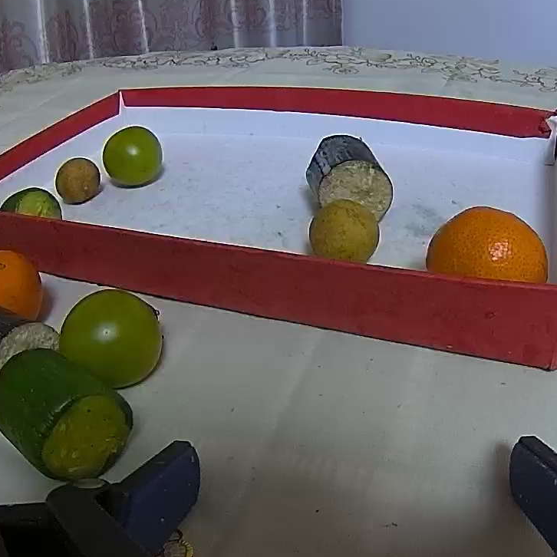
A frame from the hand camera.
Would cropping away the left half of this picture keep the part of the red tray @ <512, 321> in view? yes
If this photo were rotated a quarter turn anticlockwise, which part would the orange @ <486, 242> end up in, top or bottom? top
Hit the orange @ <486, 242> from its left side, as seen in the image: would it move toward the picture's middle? no
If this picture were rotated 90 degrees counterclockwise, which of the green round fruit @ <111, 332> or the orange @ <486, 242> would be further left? the orange
